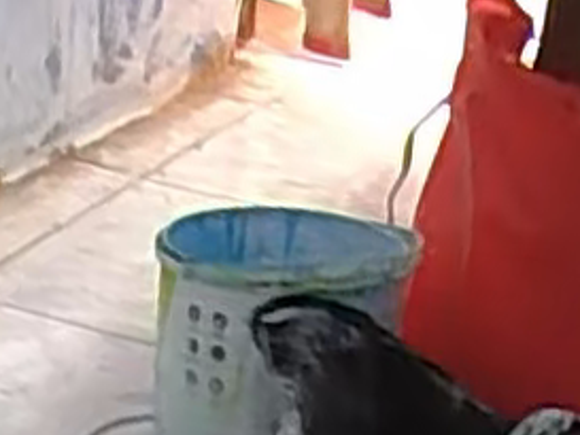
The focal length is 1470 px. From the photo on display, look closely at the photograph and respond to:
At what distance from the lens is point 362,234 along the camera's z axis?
1077 millimetres

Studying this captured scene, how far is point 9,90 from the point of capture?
1726 mm

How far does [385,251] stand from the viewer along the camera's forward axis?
3.397 feet

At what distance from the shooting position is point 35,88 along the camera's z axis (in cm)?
178.2

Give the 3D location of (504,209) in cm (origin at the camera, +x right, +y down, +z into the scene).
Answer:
(15.6, -0.6, 107.6)

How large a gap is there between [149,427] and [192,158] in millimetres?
800

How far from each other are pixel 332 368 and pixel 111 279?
55.2 centimetres

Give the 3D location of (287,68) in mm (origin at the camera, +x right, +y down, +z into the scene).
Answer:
(-3, -233, 2319)

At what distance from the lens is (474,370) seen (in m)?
1.08

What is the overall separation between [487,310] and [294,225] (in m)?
0.16

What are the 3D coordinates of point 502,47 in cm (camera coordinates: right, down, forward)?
(15.5, -12.4, 108.1)

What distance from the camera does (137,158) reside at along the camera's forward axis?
6.150ft

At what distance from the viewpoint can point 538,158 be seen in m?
1.07

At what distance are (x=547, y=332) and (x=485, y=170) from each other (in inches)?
4.95

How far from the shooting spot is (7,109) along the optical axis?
1727mm

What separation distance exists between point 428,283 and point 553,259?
0.09 m

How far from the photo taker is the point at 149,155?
1889mm
